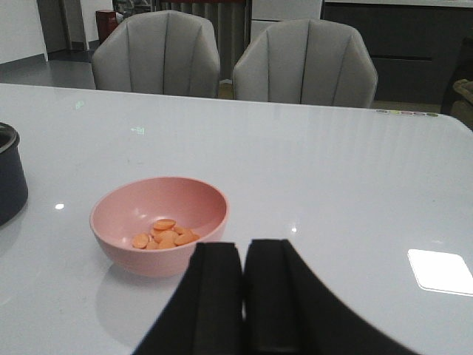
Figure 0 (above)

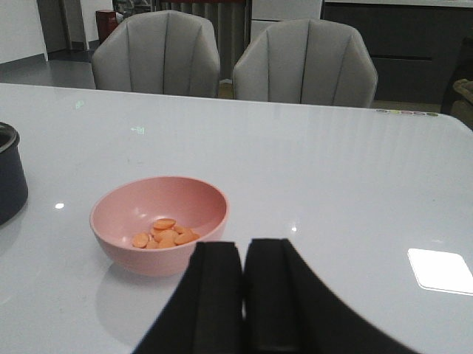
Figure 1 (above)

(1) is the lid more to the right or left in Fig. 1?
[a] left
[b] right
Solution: [a]
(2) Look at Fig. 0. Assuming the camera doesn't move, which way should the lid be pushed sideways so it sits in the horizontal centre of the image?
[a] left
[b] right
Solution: [b]
